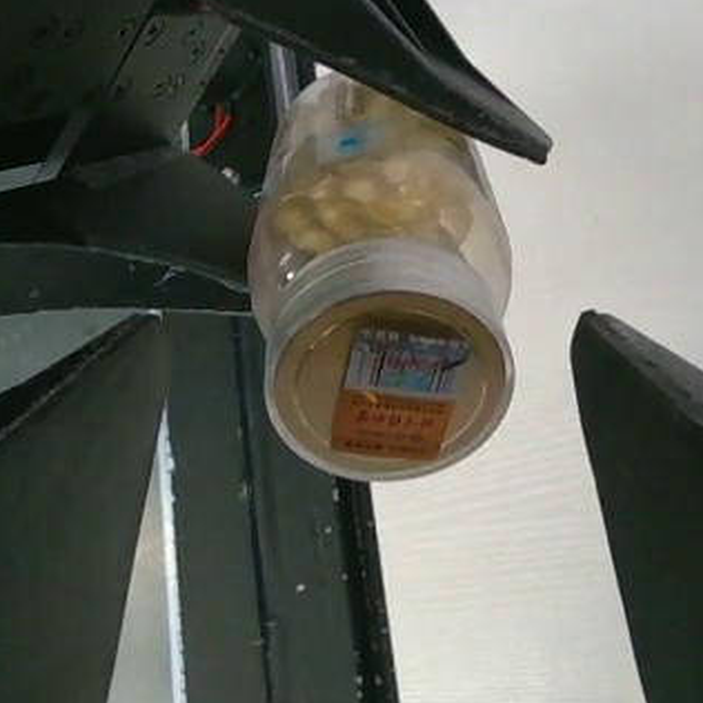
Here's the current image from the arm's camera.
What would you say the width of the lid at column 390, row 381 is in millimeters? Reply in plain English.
roughly 40 mm
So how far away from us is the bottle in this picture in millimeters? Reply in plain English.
That's 140 mm.
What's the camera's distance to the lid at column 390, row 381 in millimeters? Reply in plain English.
About 144 mm.
